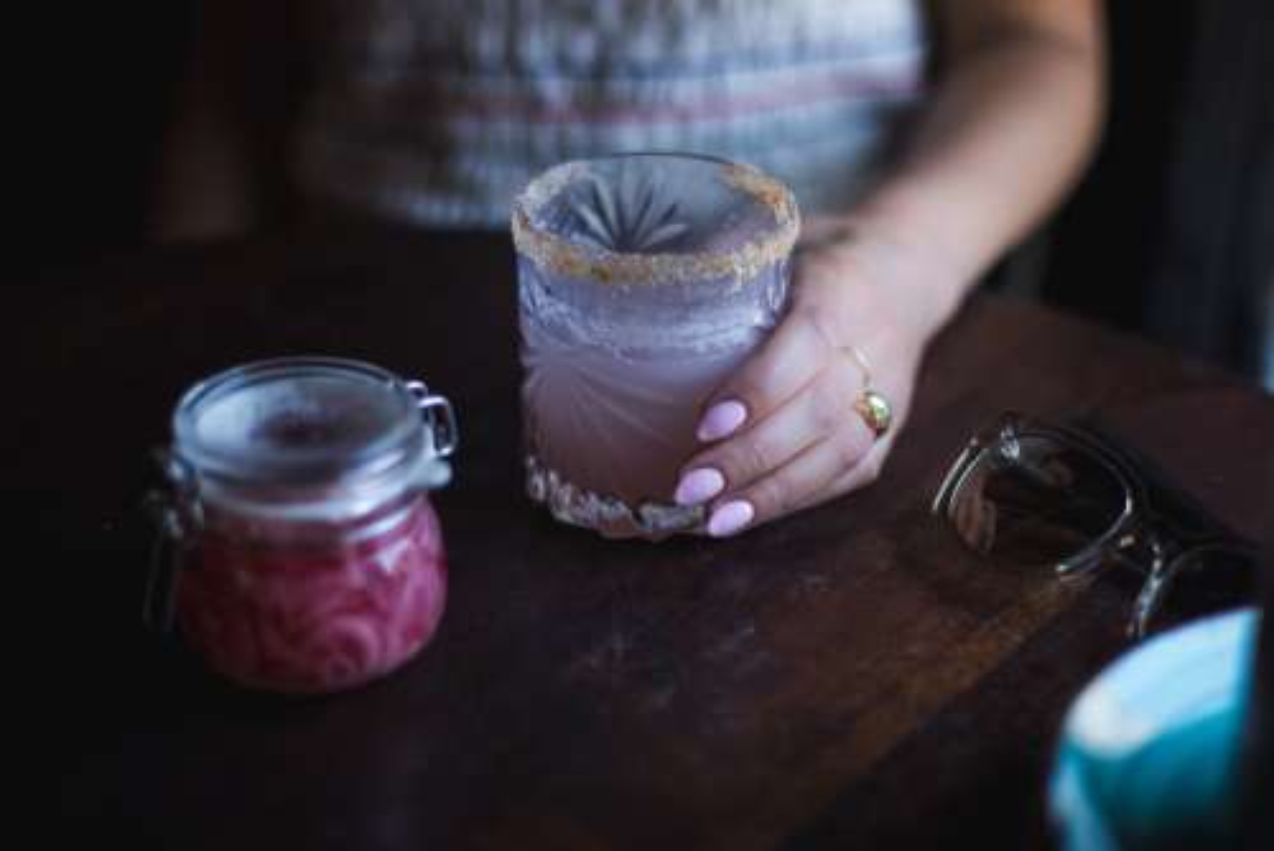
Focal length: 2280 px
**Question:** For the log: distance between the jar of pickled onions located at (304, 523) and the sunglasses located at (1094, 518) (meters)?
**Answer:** Roughly 0.244 meters.

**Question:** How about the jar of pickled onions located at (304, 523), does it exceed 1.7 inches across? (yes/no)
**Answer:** yes

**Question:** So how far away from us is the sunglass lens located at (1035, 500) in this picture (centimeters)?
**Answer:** Roughly 70.6 centimeters.

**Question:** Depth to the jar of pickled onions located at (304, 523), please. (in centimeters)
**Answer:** Looks like 60.8 centimeters.

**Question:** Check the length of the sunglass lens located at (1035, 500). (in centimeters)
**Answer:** Somewhere around 5.4 centimeters.

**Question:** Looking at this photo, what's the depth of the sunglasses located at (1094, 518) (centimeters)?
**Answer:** The camera is 69.6 centimeters from the sunglasses located at (1094, 518).

